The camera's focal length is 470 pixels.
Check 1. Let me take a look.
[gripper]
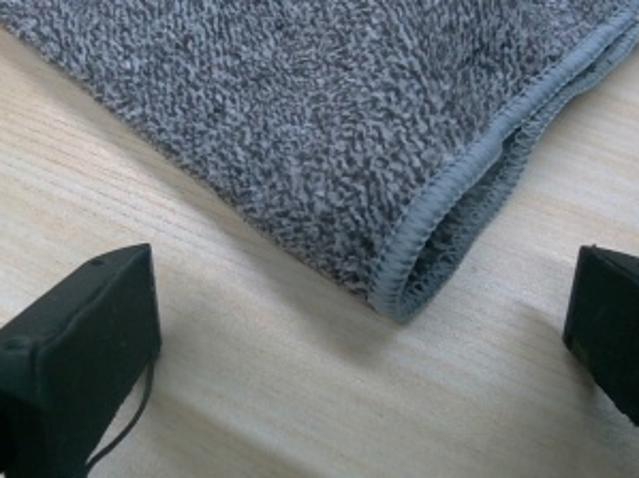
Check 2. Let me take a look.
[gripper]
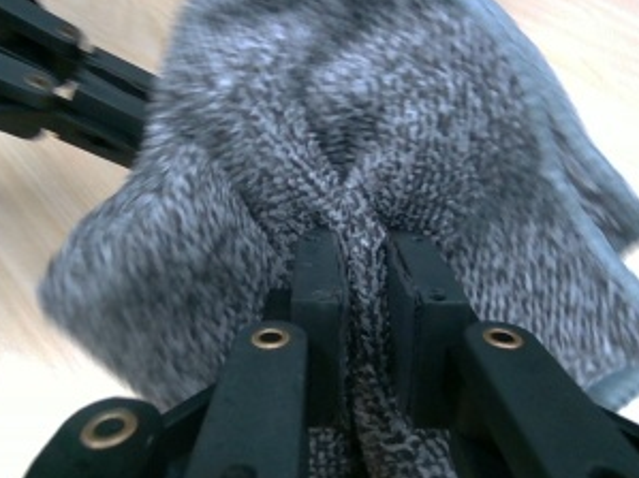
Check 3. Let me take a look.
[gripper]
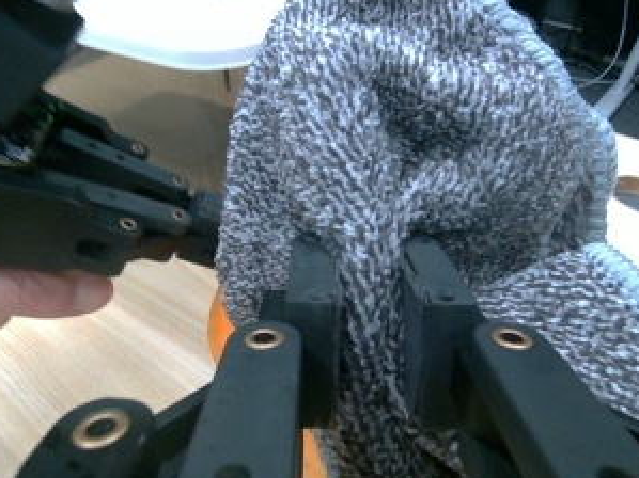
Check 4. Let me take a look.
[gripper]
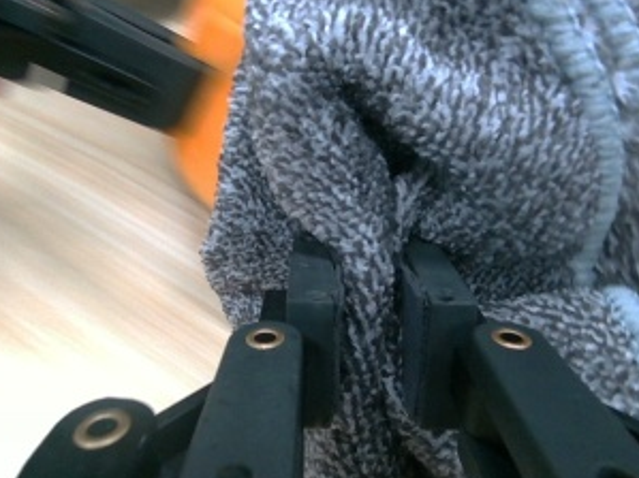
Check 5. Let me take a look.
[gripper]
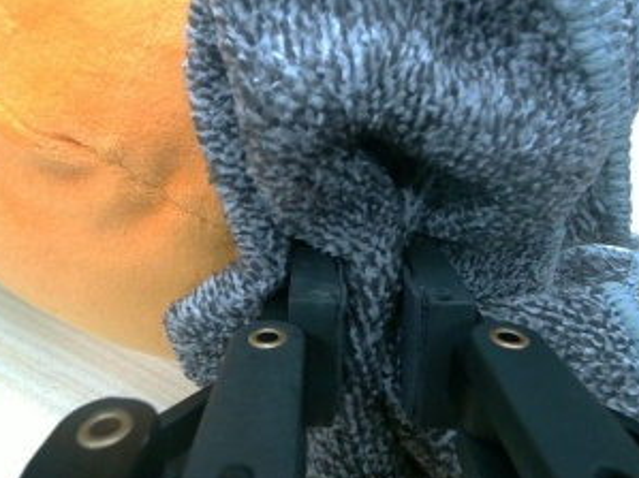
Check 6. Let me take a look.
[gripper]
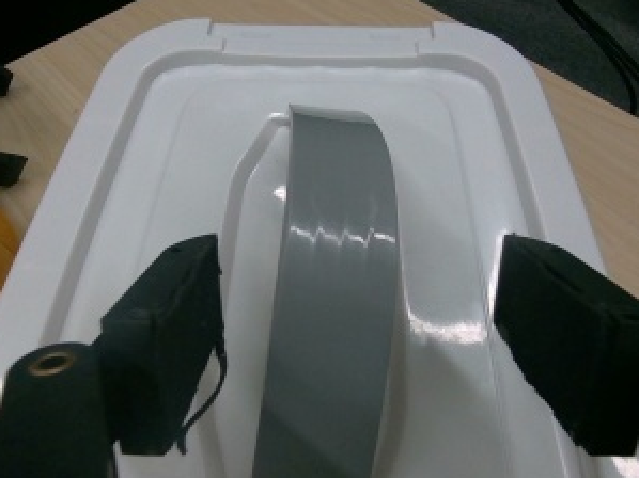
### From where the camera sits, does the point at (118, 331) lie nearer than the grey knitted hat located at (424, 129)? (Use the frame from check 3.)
No

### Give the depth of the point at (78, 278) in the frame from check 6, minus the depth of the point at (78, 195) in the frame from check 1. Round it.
1 inch

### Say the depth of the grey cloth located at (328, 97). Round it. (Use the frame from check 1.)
4 inches

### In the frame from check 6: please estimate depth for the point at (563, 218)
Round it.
6 inches

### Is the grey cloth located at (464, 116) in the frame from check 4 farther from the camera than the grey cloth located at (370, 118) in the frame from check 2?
No

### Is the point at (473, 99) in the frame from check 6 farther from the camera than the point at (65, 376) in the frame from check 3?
No

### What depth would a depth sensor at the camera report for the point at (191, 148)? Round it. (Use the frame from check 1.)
4 inches

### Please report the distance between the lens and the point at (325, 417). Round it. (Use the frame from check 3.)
3 inches

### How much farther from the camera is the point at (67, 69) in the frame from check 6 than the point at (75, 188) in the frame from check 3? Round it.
10 inches

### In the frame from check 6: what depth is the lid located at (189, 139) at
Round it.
7 inches

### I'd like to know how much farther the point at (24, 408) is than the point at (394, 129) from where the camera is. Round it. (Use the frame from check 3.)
6 inches

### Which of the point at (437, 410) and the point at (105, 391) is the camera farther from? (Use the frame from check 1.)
The point at (437, 410)

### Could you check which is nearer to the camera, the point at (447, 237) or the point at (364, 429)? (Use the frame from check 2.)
The point at (364, 429)

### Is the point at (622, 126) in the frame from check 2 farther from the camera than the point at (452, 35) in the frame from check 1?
Yes

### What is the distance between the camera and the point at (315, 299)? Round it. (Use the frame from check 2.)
3 inches

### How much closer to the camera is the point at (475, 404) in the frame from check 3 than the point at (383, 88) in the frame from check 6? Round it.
4 inches

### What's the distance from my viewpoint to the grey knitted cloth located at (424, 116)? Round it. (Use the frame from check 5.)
3 inches

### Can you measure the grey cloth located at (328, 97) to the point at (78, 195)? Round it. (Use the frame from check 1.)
3 inches

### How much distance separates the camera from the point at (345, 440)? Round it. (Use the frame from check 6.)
4 inches

